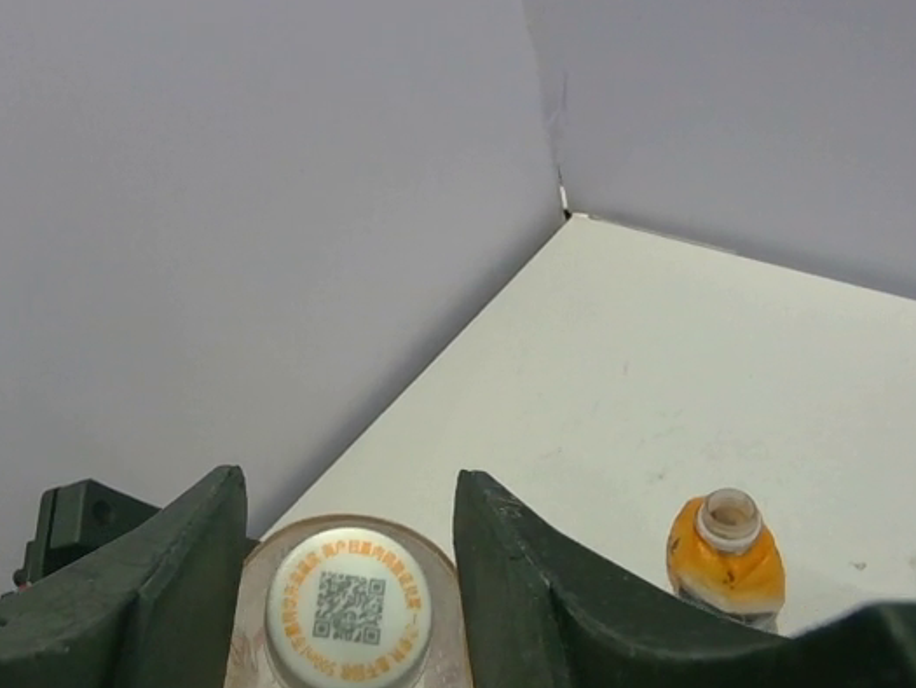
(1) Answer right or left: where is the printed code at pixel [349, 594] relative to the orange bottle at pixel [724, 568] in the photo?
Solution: left
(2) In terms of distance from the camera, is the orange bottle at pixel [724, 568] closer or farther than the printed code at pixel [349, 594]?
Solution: farther
